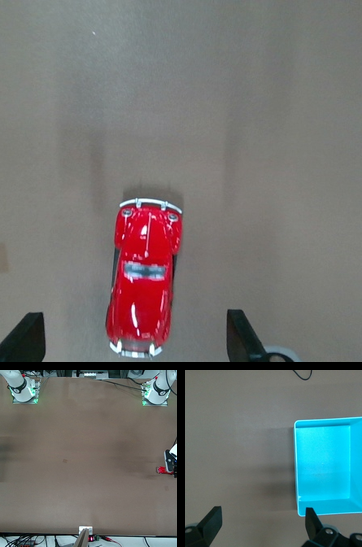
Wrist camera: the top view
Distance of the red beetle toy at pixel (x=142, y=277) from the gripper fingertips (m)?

0.038

